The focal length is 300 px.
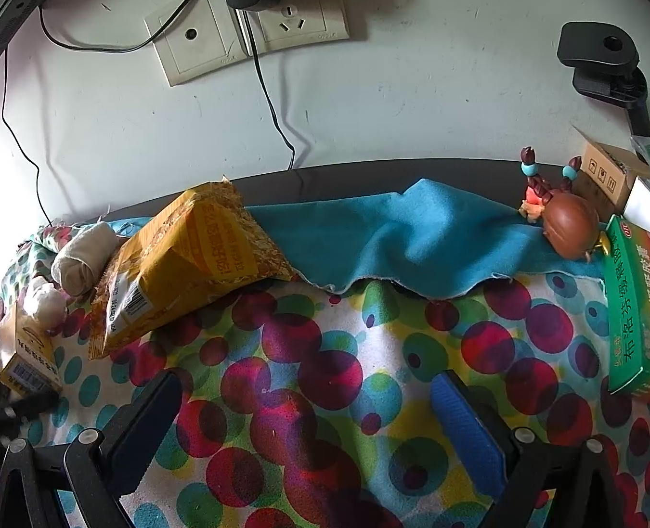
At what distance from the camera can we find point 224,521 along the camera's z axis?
85 mm

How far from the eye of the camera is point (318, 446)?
0.106m

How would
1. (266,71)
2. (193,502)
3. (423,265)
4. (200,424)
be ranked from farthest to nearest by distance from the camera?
(266,71) > (423,265) > (200,424) > (193,502)

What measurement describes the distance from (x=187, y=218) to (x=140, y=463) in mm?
134

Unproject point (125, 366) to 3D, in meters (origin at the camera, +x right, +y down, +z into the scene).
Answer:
(-0.129, 0.064, 0.152)

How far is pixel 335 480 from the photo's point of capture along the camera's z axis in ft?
0.309

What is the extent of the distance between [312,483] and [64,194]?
505mm

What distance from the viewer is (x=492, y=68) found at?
0.618 ft

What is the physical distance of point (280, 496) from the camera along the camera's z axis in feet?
0.307

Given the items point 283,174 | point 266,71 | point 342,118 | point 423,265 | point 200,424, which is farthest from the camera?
point 283,174

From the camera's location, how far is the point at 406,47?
19.3 centimetres

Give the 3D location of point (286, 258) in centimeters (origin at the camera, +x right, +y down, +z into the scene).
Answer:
(-2.4, -0.3, 18.4)

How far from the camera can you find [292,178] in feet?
0.910

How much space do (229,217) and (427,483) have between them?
0.171 meters

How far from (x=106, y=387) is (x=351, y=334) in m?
0.161

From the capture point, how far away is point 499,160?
9.85 inches

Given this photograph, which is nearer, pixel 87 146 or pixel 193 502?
pixel 193 502

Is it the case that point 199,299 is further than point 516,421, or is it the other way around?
point 199,299

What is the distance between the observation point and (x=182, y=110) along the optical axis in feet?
0.813

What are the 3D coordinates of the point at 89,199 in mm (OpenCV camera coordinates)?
(-345, -105, 332)

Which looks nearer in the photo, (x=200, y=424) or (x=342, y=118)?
(x=200, y=424)

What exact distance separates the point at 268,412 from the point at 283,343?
0.118 feet

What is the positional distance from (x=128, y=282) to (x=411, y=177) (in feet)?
0.766
